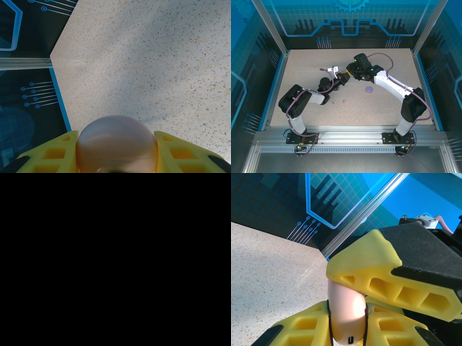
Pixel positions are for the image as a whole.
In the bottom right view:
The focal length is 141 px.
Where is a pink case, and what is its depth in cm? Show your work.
Location: (347, 311)
Edge pixels: (330, 312), (365, 312)
Size in the image = 365 - 330 = 35 px
Physical size ≈ 1.8 cm
Depth = focal length * physical size / size in the image = 141 * 1.8 / 35 = 7.3 cm
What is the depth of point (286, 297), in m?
0.346
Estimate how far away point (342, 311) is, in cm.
7.0
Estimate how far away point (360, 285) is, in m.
0.067
